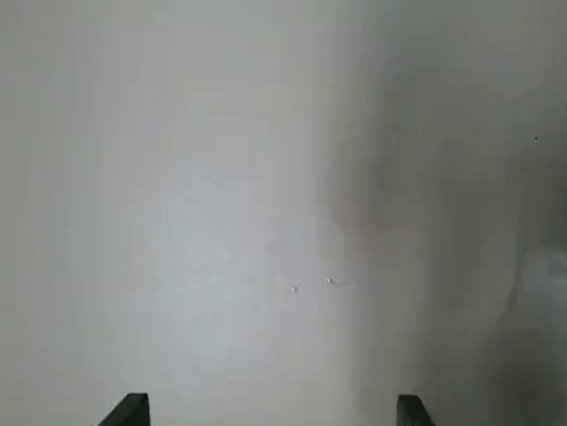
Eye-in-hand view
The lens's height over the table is 572mm.
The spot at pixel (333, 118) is 0mm above the table.
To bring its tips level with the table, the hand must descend 431mm.
